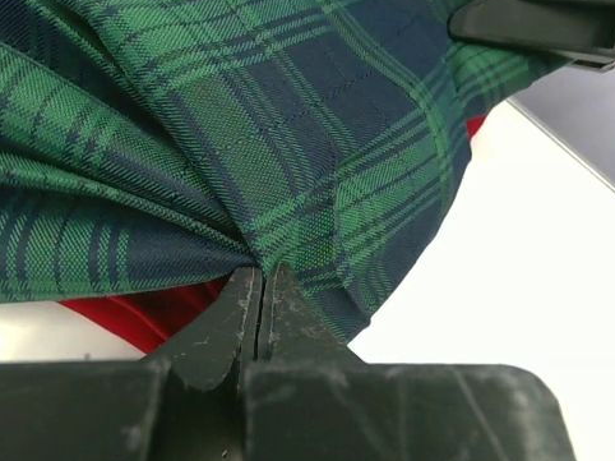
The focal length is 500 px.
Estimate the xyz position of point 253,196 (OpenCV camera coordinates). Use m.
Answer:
(-0.015, -0.010, 0.139)

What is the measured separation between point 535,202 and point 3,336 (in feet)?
1.087

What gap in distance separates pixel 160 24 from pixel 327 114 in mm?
60

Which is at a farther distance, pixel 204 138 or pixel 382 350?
pixel 382 350

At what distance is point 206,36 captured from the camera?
14.6 cm

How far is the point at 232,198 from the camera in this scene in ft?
0.444

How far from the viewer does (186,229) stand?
13.7 centimetres

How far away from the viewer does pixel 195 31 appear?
14.4 centimetres

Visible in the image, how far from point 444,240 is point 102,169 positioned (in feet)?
0.709

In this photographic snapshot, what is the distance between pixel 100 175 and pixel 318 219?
6.3 cm

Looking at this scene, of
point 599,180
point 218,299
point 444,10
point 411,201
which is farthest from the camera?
point 599,180

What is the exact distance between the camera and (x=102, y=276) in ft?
0.437

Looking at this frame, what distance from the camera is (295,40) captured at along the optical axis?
17.0cm

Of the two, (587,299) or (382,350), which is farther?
(587,299)

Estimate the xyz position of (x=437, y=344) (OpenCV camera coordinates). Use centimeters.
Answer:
(6.5, 5.7, 25.6)

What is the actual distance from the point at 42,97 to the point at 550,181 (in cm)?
35.8

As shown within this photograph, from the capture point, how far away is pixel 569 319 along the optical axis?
0.311 m

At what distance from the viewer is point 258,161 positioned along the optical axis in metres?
0.142

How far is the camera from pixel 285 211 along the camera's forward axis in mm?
144

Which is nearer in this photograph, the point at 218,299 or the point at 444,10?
the point at 218,299

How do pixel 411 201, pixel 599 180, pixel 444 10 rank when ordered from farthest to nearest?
pixel 599 180
pixel 444 10
pixel 411 201

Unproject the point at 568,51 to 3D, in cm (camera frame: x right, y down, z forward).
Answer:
(12.6, -8.6, 24.2)

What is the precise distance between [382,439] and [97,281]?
119 millimetres
